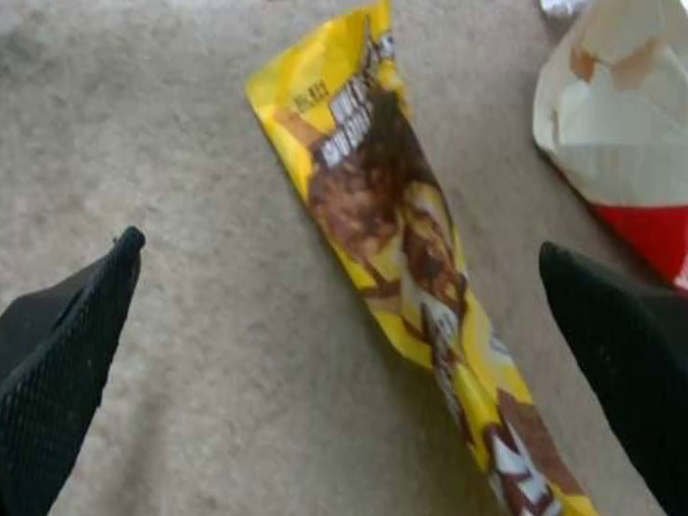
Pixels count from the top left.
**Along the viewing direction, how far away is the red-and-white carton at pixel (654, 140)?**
20.4cm

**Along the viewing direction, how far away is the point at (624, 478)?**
17.3cm

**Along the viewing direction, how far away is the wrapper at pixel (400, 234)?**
17.6cm

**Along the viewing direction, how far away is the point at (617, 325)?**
9.8cm

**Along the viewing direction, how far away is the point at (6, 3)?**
20.3cm

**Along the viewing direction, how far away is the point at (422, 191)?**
17.5cm

